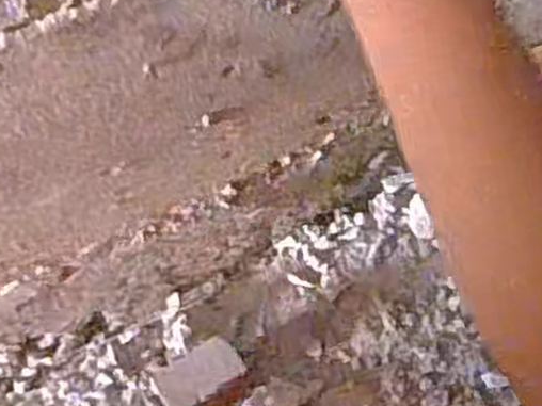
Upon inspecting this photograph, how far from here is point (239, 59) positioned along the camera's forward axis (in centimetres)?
48.0

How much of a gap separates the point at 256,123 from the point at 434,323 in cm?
24.2

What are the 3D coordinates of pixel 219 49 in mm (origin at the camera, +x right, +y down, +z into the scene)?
(-23, -77, 460)

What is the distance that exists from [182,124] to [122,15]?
0.10 metres

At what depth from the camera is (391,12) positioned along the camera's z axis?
0.928 feet

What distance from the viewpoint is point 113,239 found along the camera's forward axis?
0.58 meters

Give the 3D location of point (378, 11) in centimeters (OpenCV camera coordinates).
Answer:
(3.6, -6.2, 28.2)

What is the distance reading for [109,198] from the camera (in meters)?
0.54

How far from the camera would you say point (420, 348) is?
0.67 meters

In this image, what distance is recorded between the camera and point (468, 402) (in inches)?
25.31

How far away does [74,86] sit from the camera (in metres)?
0.44

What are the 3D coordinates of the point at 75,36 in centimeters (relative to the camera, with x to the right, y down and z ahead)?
(-8.3, -7.2, 41.5)

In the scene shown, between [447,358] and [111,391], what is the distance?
26.8 cm

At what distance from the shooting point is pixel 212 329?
709 millimetres

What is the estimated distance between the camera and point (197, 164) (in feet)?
1.78

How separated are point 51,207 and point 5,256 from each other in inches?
1.91
